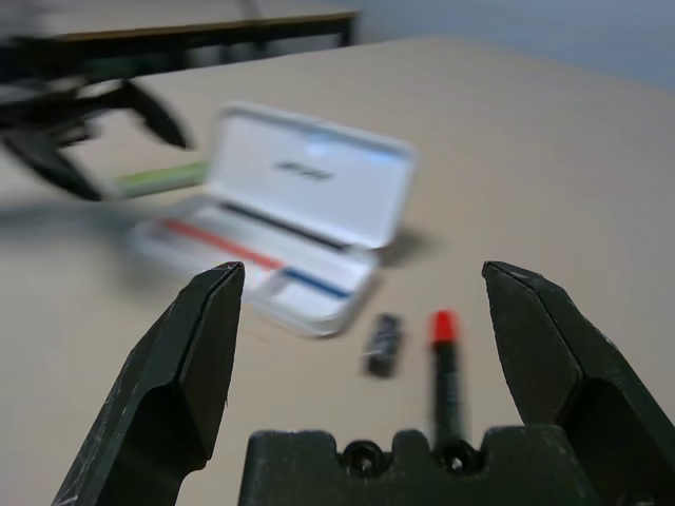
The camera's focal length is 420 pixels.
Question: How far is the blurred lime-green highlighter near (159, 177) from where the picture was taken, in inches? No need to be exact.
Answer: 17

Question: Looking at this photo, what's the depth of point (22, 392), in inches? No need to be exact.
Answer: 9

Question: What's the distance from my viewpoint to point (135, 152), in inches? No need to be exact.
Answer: 19

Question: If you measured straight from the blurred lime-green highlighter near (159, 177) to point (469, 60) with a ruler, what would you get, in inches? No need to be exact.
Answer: 35

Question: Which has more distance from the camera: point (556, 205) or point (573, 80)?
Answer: point (573, 80)

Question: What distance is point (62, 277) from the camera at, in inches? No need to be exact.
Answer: 12

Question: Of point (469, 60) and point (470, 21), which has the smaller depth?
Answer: point (469, 60)

